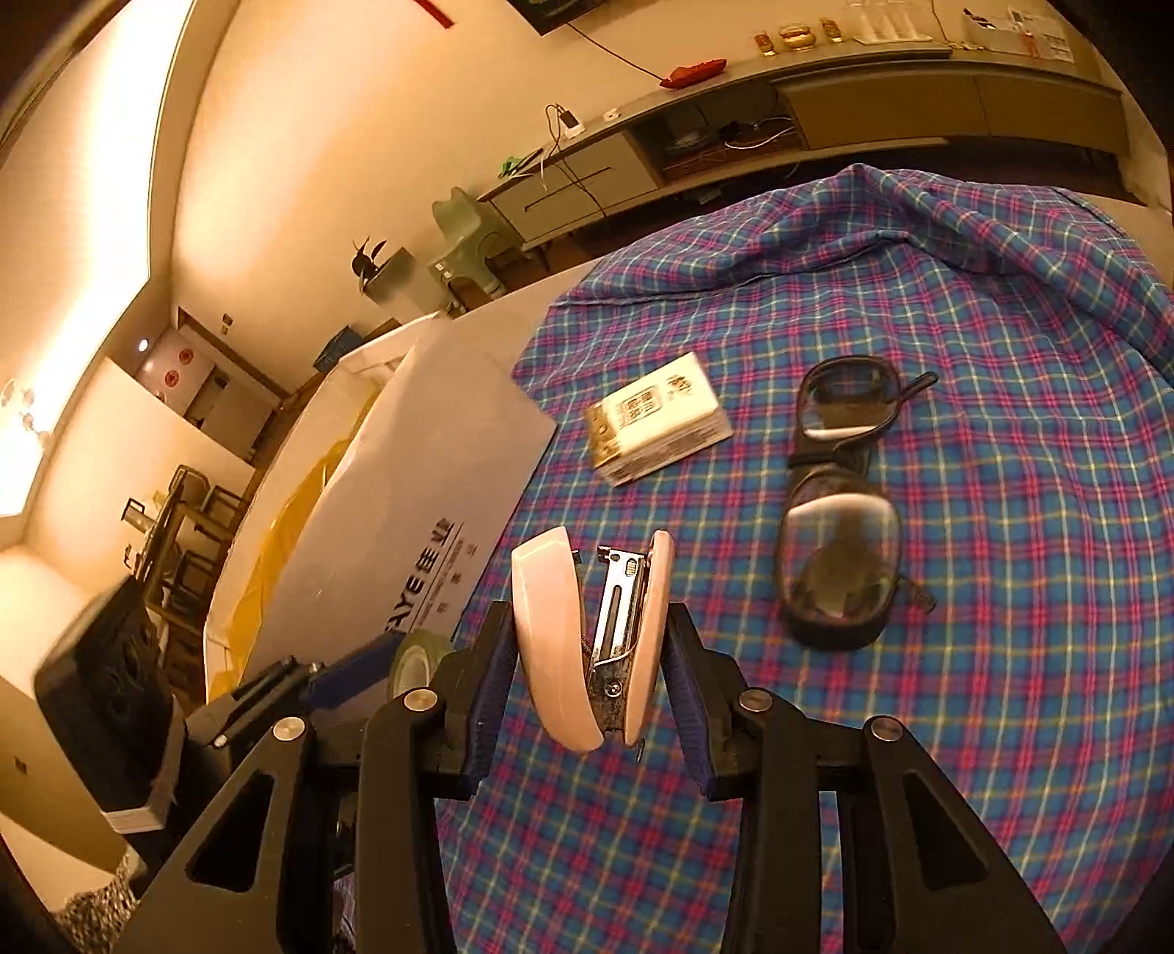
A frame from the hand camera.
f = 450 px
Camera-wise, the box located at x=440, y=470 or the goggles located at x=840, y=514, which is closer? the goggles
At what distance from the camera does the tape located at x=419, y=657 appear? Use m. about 0.151 m
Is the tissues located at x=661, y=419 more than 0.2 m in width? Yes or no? no
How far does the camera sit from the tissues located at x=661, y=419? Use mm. about 227 mm
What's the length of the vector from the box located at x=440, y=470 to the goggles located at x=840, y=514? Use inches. about 8.0 in
